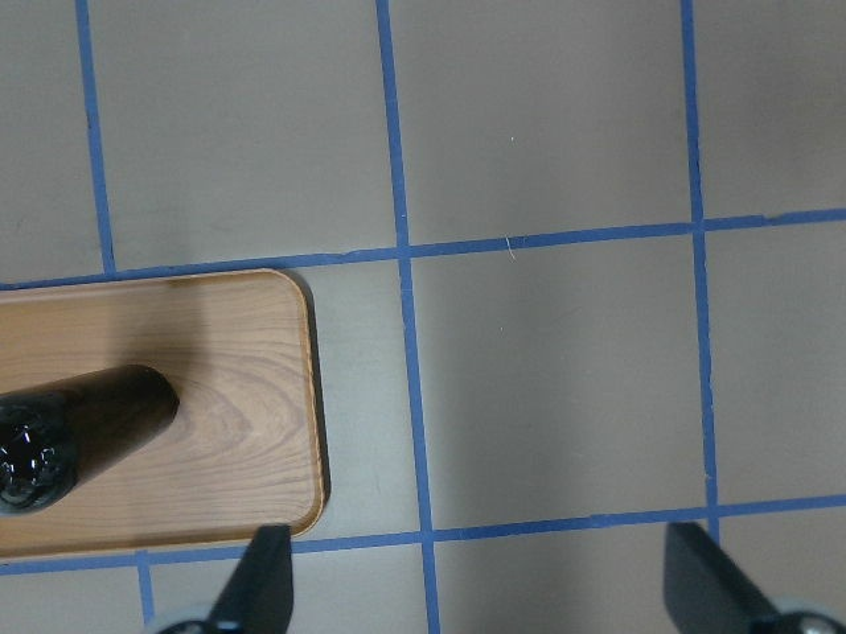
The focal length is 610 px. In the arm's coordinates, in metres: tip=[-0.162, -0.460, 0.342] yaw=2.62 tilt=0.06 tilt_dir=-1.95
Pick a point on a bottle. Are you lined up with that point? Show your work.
Bottle: at (66, 429)
Going straight down, the gripper lands at: (445, 367)
Gap right in the picture ~ -0.227 m
Gap up in the picture ~ -0.016 m
Picture right, in the arm's axes = (cos(yaw), sin(yaw)) = (cos(2.62), sin(2.62)) = (-0.867, 0.498)
Picture up, in the arm's axes = (-sin(yaw), cos(yaw)) = (-0.498, -0.867)
Move = gap right * picture right + gap up * picture up = -0.227 * (-0.867, 0.498) + (-0.016) * (-0.498, -0.867) = (0.205, -0.099) m
Goal = tip + move = (-0.162, -0.460) + (0.205, -0.099) = (0.043, -0.559) m
Length of the move = sqrt(0.205**2 + (-0.099)**2) = 0.228 m
Lined up (within 0.02 m)? 0.228 >= 0.02, so no
